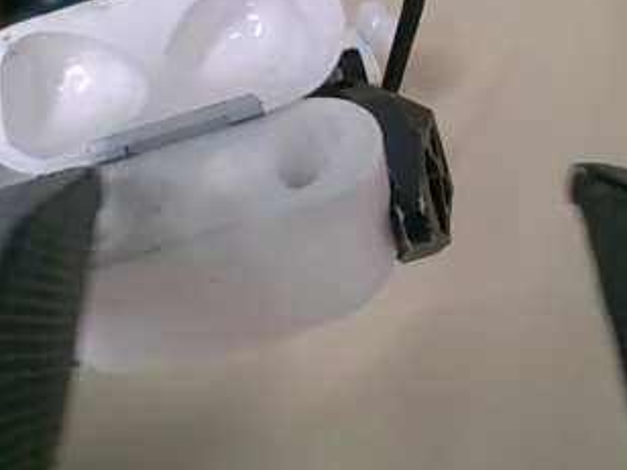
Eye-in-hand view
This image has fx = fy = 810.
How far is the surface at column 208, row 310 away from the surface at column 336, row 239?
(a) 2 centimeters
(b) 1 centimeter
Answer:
a
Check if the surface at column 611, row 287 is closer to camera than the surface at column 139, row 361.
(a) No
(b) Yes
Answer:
b
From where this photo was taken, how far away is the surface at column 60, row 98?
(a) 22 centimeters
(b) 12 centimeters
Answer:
b
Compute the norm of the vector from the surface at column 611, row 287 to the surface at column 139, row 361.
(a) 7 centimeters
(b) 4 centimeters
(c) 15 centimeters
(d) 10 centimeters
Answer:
a
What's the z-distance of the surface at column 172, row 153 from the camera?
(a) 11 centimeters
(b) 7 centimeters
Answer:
a
